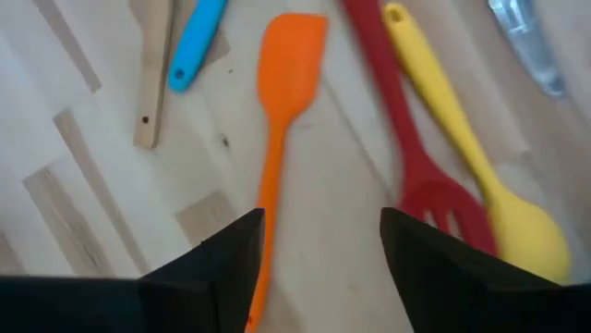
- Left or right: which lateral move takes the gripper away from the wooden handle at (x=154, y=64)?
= right
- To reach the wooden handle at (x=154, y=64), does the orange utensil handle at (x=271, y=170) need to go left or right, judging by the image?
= left
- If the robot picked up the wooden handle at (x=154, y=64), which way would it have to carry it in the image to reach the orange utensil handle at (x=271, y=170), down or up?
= down
